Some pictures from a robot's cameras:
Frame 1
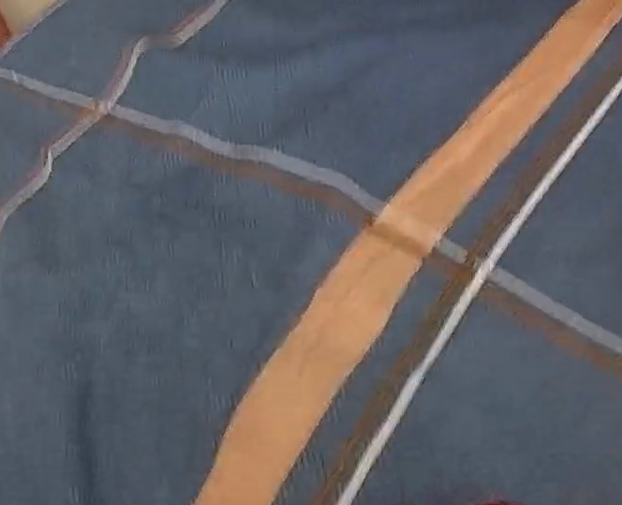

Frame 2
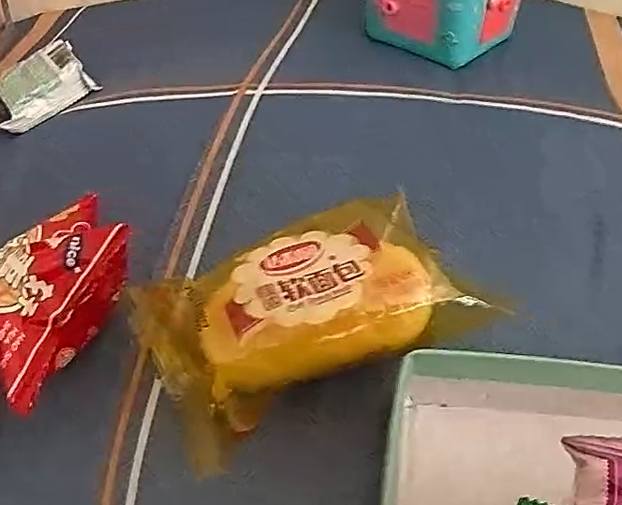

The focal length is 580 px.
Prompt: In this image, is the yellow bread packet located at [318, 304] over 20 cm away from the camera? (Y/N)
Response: N.

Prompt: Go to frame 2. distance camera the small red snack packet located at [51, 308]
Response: It's roughly 18.6 cm from the lens.

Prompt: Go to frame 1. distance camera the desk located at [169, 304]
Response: I'd say 21.1 cm.

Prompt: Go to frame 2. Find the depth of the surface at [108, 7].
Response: I'd estimate 42.6 cm.

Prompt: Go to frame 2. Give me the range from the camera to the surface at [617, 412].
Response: The surface at [617, 412] sits about 16.6 cm away.

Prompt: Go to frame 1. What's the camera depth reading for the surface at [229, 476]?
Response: Maybe 16.9 cm.

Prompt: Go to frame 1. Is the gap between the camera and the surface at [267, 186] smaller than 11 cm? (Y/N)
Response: N.

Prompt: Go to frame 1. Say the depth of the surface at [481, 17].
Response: Maybe 27.8 cm.

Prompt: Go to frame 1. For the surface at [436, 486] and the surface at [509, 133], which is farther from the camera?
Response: That would be the surface at [509, 133].

